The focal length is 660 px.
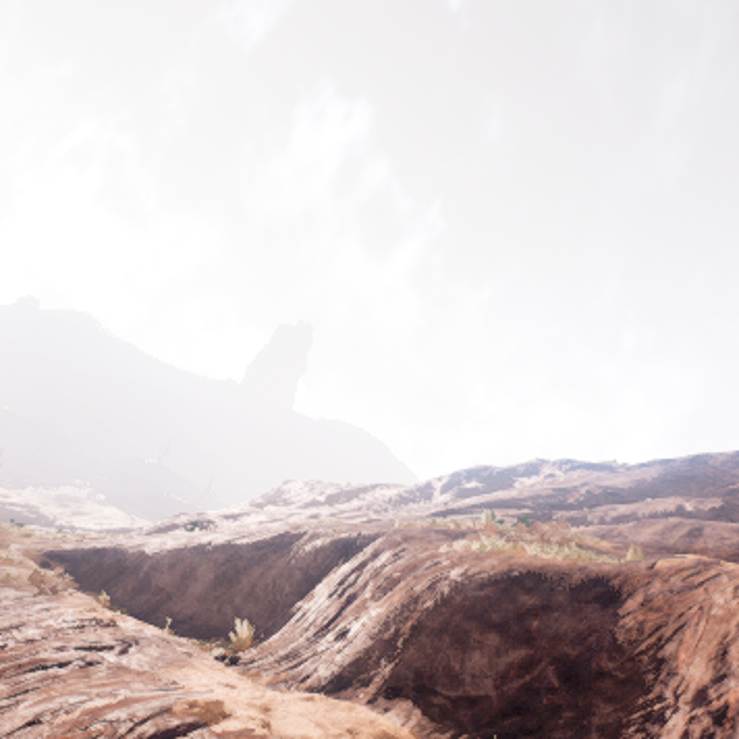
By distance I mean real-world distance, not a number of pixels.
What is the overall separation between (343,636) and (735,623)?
448cm

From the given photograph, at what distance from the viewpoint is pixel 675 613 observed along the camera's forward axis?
7.42m

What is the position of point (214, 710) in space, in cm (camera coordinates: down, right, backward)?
(189, -84, -335)

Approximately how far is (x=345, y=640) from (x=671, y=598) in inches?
152

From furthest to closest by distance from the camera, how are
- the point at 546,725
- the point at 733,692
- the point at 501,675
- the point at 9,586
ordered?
the point at 9,586, the point at 501,675, the point at 546,725, the point at 733,692

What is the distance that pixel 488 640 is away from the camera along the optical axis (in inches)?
309

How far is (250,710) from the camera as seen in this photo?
337cm

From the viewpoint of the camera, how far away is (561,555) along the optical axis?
1030cm

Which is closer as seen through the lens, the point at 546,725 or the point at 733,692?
the point at 733,692

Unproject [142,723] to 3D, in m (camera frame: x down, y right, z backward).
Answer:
(1.86, -1.18, -3.13)

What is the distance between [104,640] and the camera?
17.1ft

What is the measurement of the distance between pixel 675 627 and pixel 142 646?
5.43 metres

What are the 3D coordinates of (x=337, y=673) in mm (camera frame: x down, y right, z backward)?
(3840, -415, -7933)

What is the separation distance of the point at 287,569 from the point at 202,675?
31.8 ft

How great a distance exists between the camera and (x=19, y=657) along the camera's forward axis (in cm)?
478

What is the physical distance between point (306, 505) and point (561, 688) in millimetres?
46106

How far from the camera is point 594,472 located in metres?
32.9

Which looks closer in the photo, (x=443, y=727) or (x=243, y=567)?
(x=443, y=727)

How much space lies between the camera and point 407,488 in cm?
4763

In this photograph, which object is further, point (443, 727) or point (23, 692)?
point (443, 727)

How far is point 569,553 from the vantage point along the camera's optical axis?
10.4m

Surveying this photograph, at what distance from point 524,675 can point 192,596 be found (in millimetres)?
9572

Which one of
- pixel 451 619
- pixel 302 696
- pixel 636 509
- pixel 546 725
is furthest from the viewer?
pixel 636 509
